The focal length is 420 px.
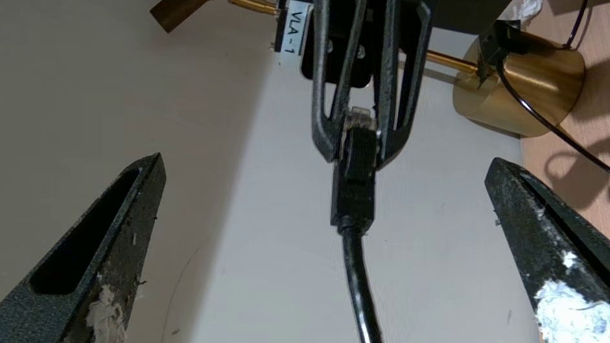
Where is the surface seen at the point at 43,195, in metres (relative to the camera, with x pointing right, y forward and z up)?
(-0.259, 0.405, -0.024)

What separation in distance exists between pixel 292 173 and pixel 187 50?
0.679 feet

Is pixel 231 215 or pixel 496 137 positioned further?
pixel 496 137

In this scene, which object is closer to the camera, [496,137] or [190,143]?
[190,143]

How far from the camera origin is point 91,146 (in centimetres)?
44.1

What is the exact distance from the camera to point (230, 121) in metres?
0.50

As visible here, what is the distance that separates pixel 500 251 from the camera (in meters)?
0.52

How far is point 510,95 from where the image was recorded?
1.711ft

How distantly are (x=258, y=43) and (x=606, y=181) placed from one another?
17.33 inches

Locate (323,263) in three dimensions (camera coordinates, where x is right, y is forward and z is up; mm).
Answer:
(19, 449, -99)

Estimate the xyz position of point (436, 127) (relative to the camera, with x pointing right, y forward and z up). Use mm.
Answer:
(179, 583, 59)

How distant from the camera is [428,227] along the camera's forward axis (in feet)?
1.67

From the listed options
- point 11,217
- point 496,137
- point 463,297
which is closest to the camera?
point 11,217

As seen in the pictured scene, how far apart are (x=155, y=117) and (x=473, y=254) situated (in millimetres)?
408

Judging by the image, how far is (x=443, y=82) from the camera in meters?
0.63

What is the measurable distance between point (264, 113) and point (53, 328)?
1.520 feet

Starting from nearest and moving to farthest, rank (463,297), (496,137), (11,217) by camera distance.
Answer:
1. (11,217)
2. (463,297)
3. (496,137)

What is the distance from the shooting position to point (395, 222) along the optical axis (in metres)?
0.50

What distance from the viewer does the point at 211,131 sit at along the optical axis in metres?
0.49

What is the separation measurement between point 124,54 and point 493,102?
0.46 m

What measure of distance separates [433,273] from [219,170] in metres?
0.27

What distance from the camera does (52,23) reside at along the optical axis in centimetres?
49.5
